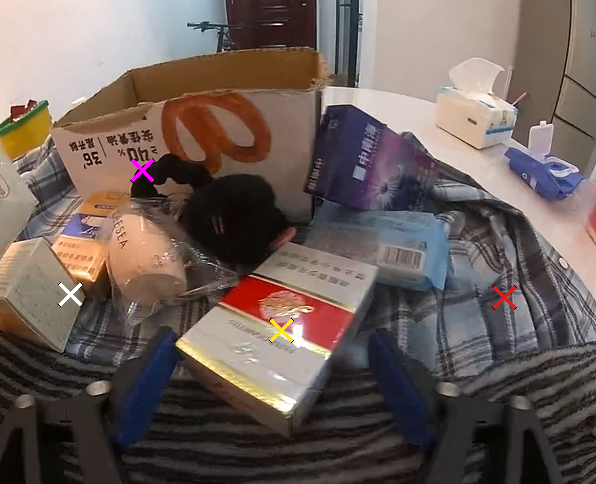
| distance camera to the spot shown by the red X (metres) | 0.136 |
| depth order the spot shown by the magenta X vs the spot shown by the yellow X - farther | spot shown by the magenta X |
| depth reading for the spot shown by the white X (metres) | 0.121 |
